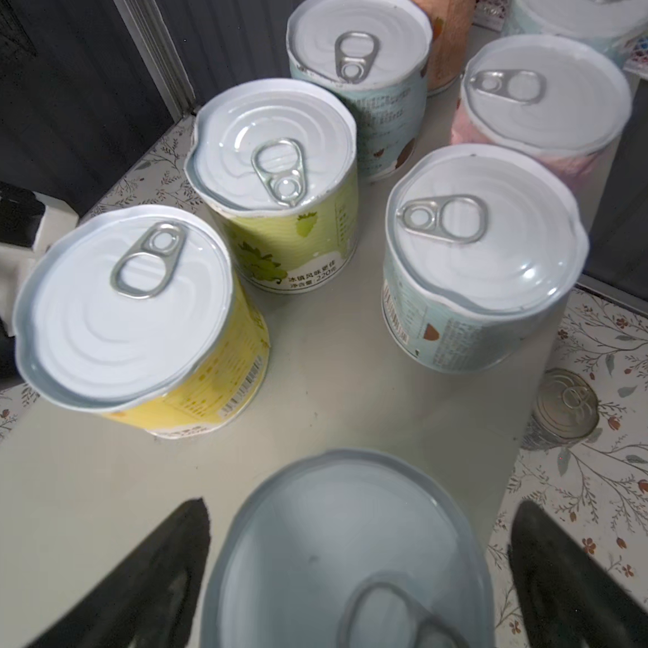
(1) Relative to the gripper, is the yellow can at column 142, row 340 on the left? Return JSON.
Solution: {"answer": true}
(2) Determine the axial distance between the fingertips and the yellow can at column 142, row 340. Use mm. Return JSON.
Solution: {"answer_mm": 46}
